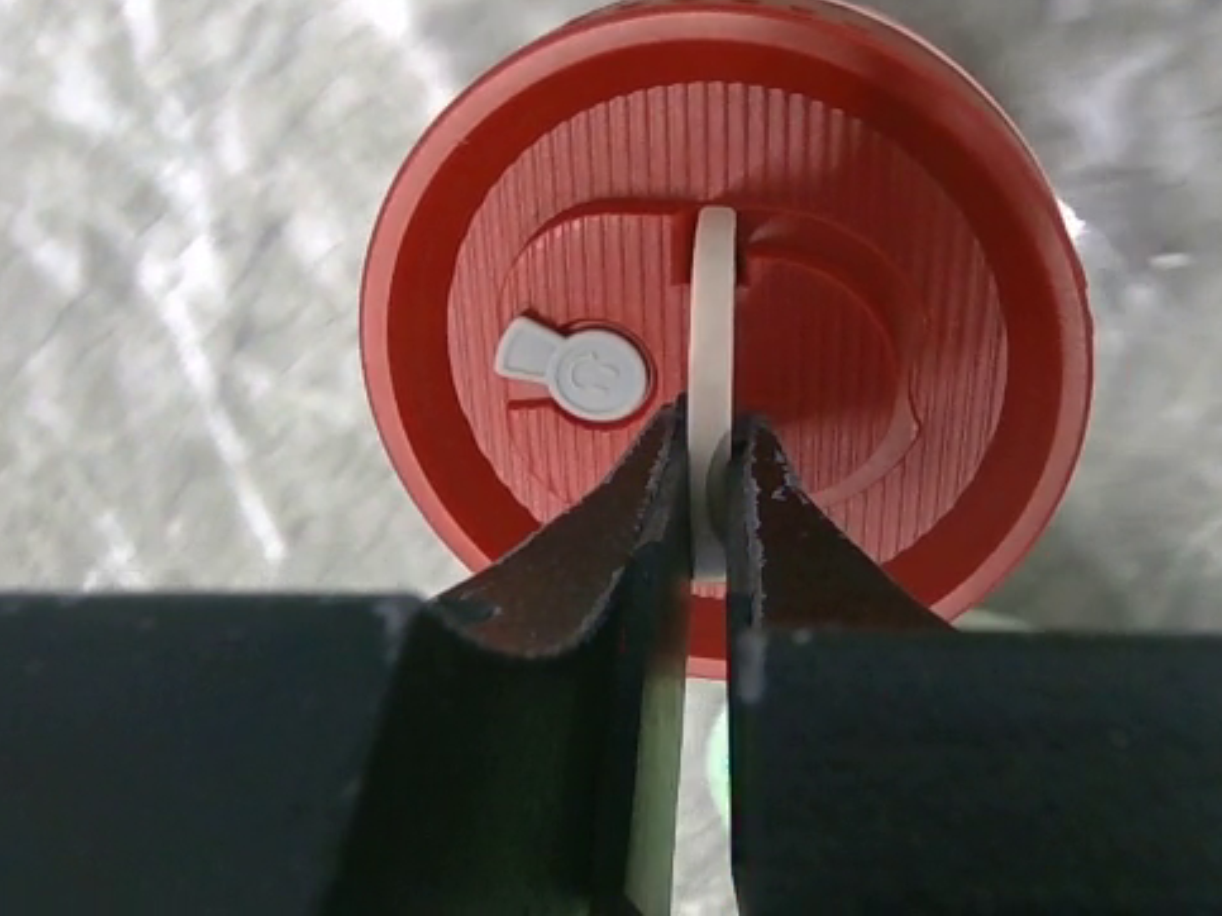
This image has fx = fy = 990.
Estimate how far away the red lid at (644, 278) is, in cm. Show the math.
Real size ≈ 11.1 cm
Endpoints: (370, 251), (1092, 324)
Size in pixels = √((1092 - 370)² + (324 - 251)²) = 726 px
Depth = focal length × real size / size in pixels = 990 × 11.1 / 726 = 15.1 cm
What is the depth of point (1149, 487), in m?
0.224
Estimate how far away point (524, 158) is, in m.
0.152
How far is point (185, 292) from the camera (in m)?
0.231
